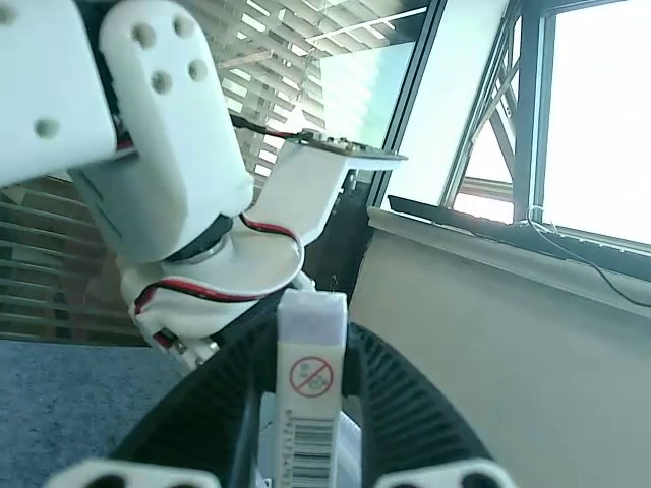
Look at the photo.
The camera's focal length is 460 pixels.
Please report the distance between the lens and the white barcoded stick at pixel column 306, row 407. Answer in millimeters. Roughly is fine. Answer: I'd estimate 112 mm.
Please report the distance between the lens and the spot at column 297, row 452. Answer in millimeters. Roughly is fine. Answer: I'd estimate 115 mm.
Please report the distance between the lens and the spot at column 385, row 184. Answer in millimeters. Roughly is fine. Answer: I'd estimate 769 mm.
